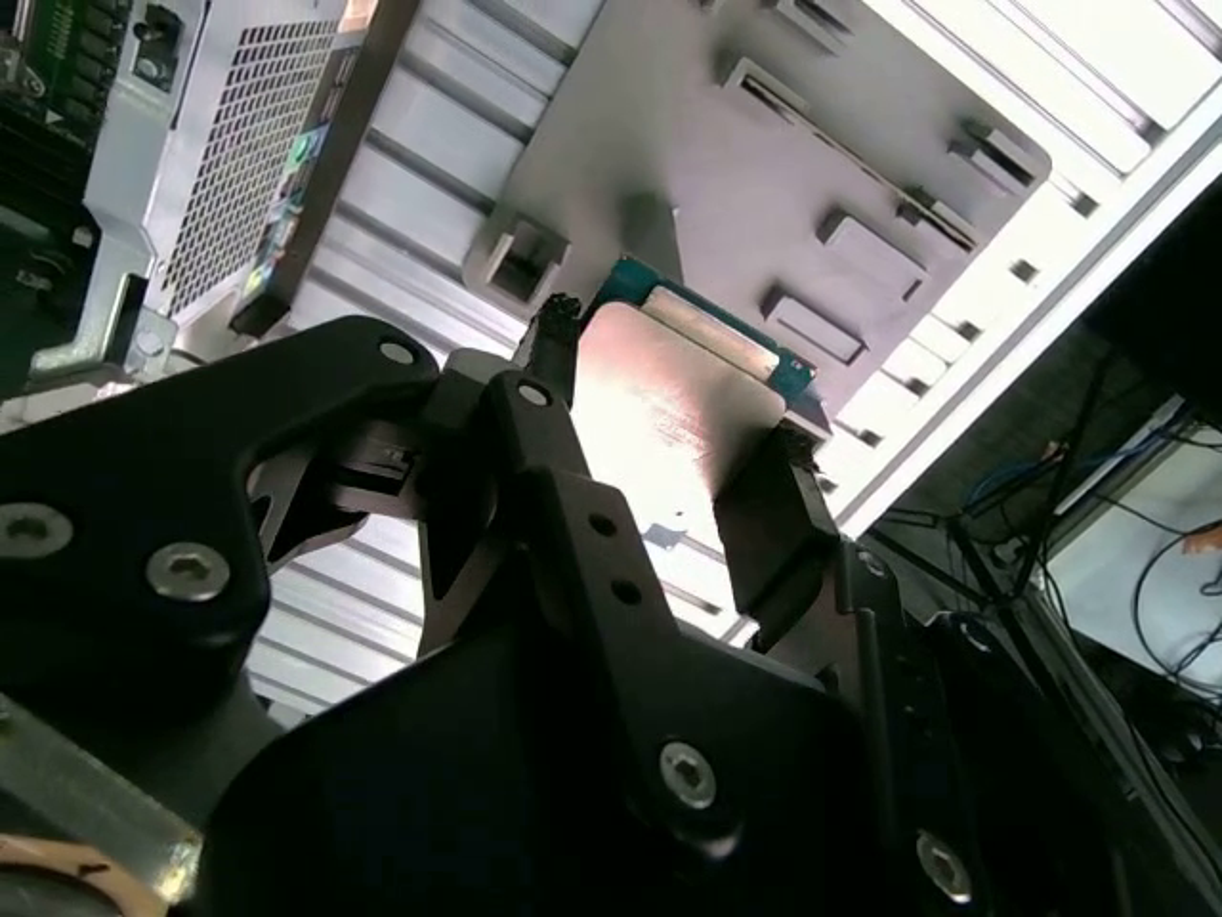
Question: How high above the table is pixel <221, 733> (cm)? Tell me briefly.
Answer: It's 34.5 centimetres up.

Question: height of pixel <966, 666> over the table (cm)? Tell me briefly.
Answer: It's 31.1 centimetres up.

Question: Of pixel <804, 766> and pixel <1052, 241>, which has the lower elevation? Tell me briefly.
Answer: It's pixel <1052, 241>.

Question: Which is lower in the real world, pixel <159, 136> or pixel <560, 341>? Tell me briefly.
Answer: Pixel <159, 136> is lower.

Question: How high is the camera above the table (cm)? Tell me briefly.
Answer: The camera is at 38.5 centimetres.

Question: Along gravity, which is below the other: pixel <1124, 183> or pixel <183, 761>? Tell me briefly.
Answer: Pixel <1124, 183> is lower.

